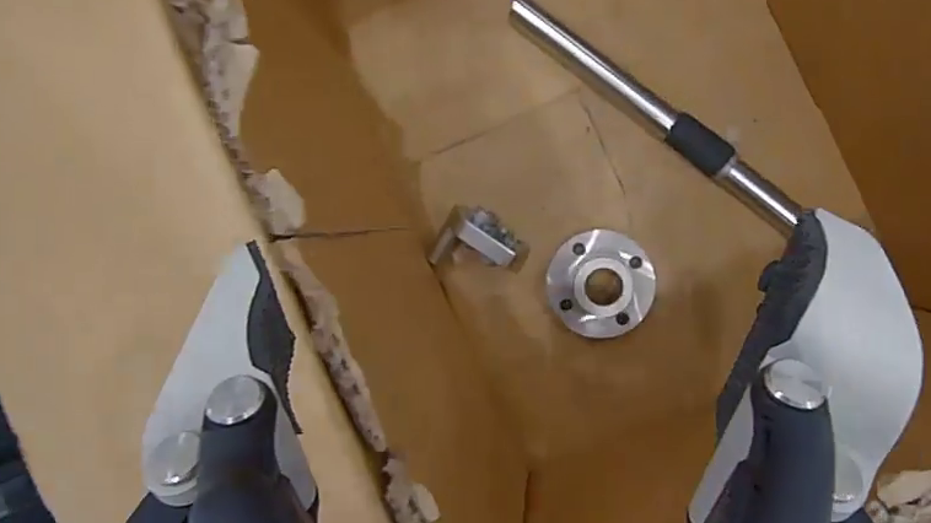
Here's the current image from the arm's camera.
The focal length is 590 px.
[request] distance from camera to the small metal bracket at 475,228 in meters? Number only.
[reply] 0.295
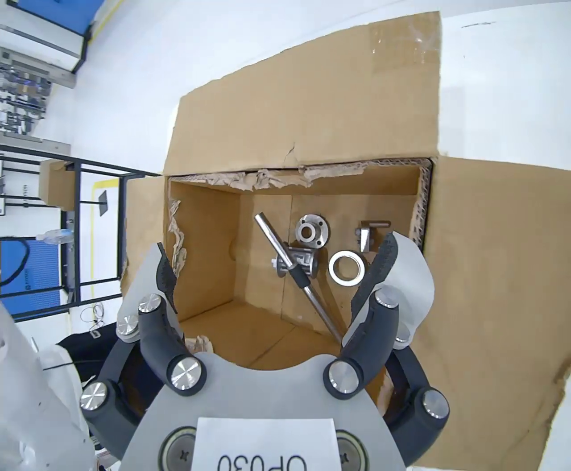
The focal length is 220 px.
[request] distance from camera to the round flange at 312,229 in meters? Number only.
[reply] 0.325
